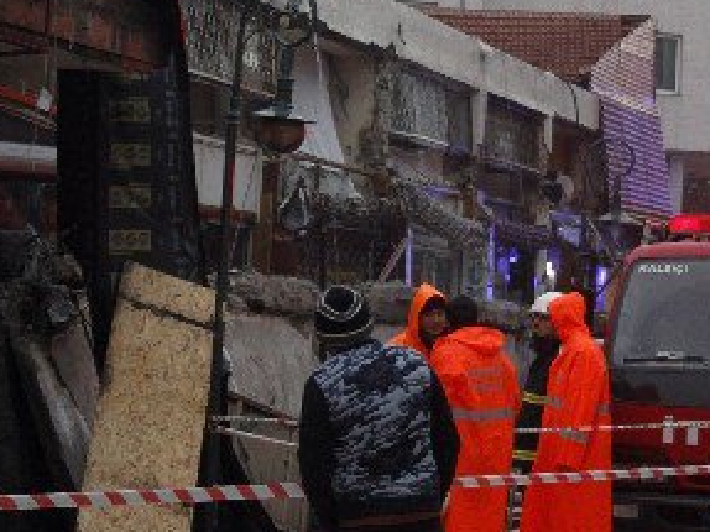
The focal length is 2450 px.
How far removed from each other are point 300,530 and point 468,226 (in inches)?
567

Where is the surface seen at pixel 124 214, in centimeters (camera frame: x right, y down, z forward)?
(-138, -31, 1470)

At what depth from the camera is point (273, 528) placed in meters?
14.2

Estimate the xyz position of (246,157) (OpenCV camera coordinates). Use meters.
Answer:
(-1.07, -1.07, 24.14)

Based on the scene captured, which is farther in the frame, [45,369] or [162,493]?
[45,369]

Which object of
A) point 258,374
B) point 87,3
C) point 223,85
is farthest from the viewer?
point 223,85

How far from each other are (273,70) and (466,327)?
11.5 metres

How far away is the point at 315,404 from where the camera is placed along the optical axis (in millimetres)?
9063

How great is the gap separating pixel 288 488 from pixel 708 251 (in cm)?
491

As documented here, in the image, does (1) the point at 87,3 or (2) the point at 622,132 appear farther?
(2) the point at 622,132

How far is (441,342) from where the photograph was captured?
13573 mm

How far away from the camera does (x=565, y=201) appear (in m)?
36.5

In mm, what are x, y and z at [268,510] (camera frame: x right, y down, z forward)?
(-528, 1493, 14984)

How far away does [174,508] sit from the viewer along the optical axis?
12320 mm

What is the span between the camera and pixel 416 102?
2975cm

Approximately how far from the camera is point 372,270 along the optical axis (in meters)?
27.3

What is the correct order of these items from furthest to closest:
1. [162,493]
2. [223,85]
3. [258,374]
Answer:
[223,85]
[258,374]
[162,493]

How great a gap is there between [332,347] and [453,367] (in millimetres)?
4224

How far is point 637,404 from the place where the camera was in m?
15.1

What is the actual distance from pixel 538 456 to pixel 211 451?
92.2 inches

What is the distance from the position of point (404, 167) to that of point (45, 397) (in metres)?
15.5

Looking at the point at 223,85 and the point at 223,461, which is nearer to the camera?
the point at 223,461

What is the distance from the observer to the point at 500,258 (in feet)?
108
